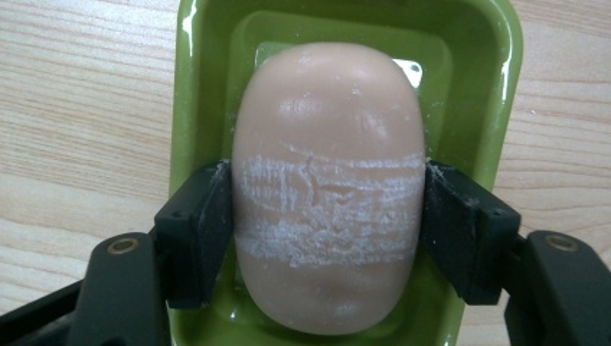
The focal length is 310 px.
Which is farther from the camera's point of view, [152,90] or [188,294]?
[152,90]

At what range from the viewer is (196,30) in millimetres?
77

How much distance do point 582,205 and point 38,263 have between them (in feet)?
0.751

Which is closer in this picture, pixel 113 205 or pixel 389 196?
pixel 389 196

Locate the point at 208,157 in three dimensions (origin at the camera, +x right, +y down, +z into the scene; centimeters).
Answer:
(-2.8, -0.5, 9.2)

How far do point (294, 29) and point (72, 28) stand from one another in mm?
87

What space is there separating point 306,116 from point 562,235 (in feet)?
0.210

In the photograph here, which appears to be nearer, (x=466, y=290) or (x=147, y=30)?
(x=466, y=290)

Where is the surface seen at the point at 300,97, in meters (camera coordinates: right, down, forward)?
(-0.001, -0.019, 0.077)

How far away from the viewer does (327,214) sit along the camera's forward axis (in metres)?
0.078

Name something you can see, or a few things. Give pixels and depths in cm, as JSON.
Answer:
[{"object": "green dish", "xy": [209, 87], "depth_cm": 8.4}, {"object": "soap bar", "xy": [327, 195], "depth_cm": 7.7}]

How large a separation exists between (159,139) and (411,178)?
0.096 meters

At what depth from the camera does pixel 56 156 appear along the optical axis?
0.125 meters

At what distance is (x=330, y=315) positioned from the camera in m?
0.086

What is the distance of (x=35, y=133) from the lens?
12.3 centimetres

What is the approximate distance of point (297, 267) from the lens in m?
0.083

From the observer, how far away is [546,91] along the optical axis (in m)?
0.120

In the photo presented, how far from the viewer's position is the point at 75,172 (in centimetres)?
12.6
